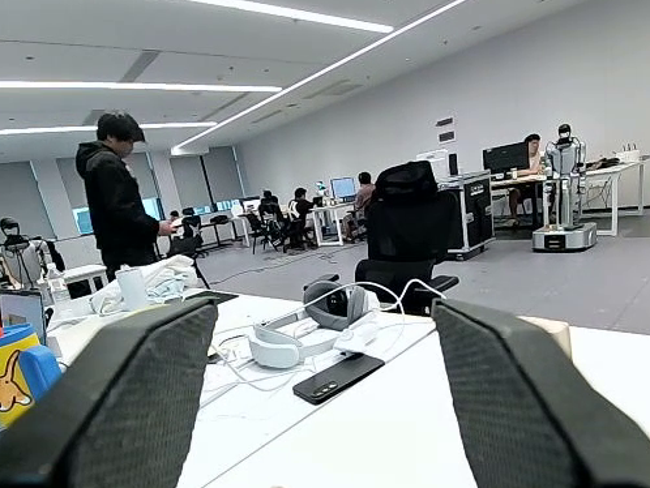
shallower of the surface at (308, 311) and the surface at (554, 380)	surface at (554, 380)
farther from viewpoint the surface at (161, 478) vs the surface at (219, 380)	surface at (219, 380)
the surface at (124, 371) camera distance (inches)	2.3
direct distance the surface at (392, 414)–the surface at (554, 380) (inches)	20.8
